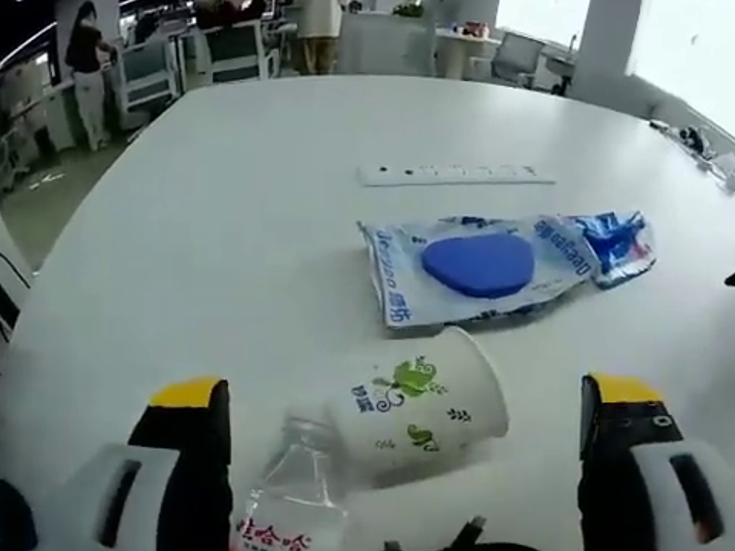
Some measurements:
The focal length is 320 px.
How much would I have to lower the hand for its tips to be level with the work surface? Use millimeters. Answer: 86
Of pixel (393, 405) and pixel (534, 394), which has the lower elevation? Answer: pixel (534, 394)
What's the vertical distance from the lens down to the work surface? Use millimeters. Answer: 206
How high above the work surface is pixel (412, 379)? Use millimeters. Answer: 60
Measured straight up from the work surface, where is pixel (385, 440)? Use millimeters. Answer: 53
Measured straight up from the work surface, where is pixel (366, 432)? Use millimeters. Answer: 53
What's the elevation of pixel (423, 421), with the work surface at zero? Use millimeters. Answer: 53
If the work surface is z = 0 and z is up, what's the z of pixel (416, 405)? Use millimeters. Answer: 56
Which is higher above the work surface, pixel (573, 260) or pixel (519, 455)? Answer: pixel (573, 260)
